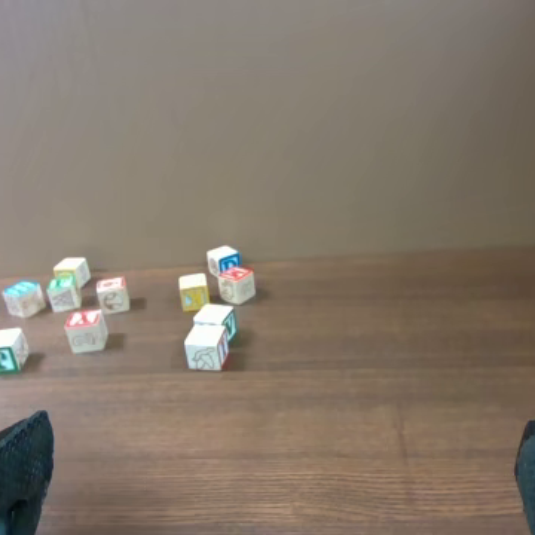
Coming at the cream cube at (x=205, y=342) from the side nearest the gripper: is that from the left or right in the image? Right
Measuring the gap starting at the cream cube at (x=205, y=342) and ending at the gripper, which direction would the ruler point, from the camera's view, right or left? Right
